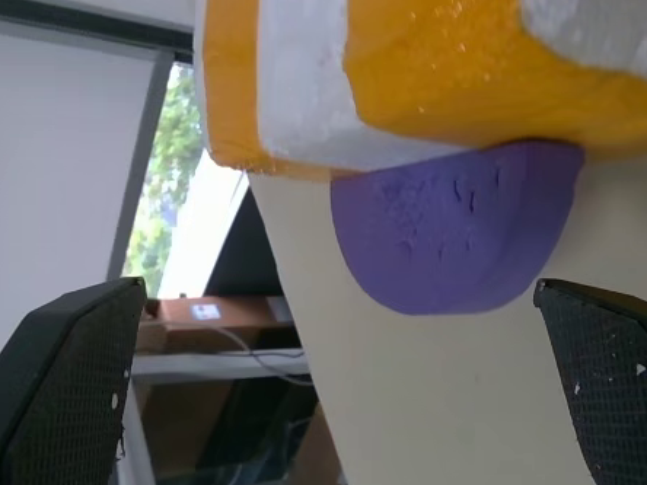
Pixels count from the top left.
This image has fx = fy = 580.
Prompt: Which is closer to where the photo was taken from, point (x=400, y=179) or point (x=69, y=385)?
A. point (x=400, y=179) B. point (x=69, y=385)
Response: B.

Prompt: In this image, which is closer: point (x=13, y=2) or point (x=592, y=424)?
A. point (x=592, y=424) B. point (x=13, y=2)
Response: A.

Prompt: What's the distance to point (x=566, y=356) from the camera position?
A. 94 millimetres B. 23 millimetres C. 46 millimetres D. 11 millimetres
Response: A.

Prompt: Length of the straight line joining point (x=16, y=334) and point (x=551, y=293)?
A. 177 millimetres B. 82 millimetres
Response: B.

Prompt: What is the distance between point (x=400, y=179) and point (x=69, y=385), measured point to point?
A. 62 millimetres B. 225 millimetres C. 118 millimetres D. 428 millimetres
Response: C.

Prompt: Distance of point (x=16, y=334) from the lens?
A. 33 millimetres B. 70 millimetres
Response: B.

